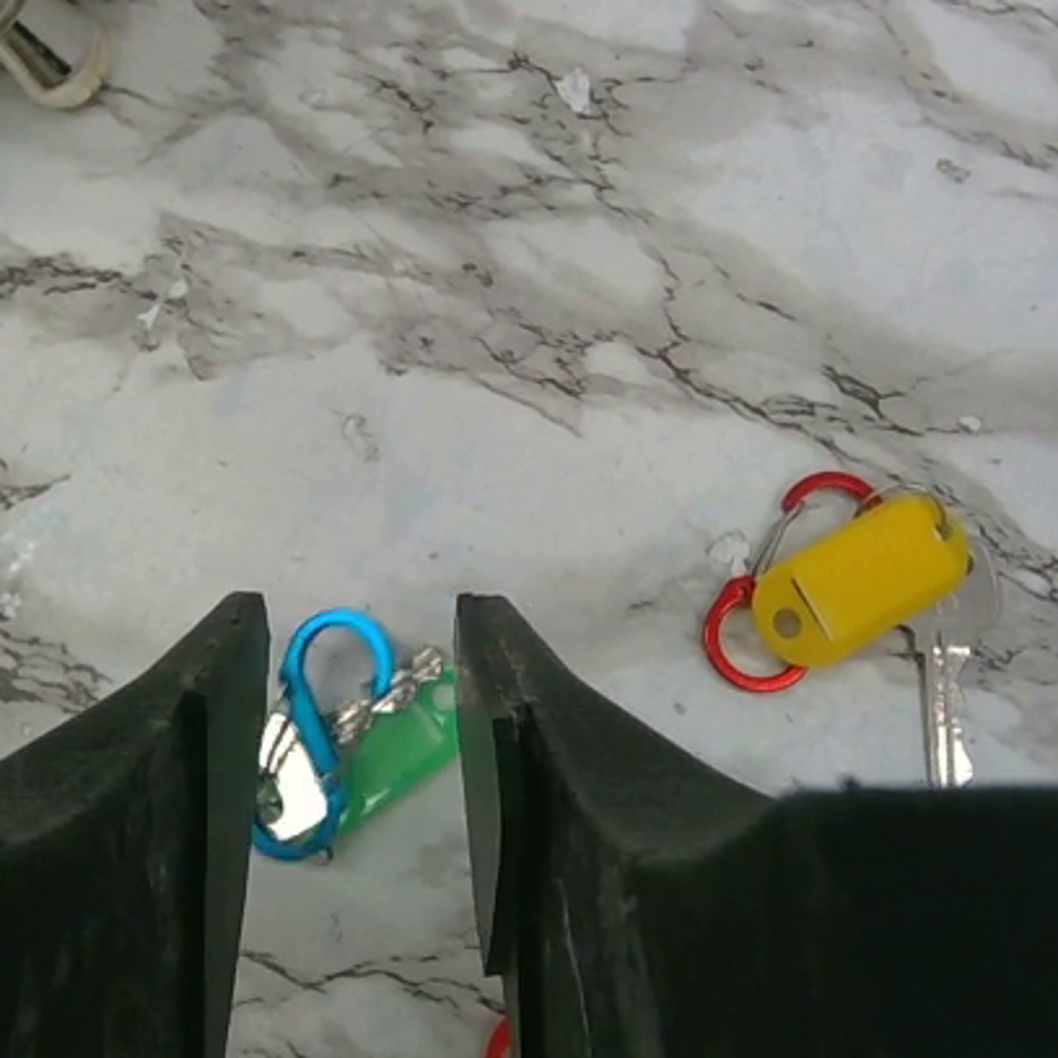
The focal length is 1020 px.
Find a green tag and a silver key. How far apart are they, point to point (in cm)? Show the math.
Green tag: at (411, 742), depth ≈ 21.2 cm
Silver key: at (947, 631), depth ≈ 20.7 cm
Difference across the image ≈ 11.2 cm
Depth difference = 21.2 - 20.7 = 0.5 cm
Distance = sqrt(difference across the image^2 + depth difference^2) = sqrt(11.2^2 + 0.5^2) = 11.2 cm
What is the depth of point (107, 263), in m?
0.253
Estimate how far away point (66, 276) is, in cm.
25.3
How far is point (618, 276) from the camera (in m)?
0.238
